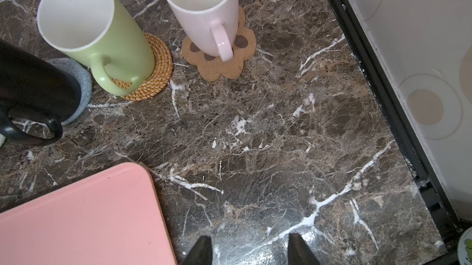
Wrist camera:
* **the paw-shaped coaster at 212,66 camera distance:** 11.6 in
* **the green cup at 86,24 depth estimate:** 9.3 in
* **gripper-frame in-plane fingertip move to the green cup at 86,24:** left by 8.2 in / up by 4.0 in
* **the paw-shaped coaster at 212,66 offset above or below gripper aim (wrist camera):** up by 1.9 in
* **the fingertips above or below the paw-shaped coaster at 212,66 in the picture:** below
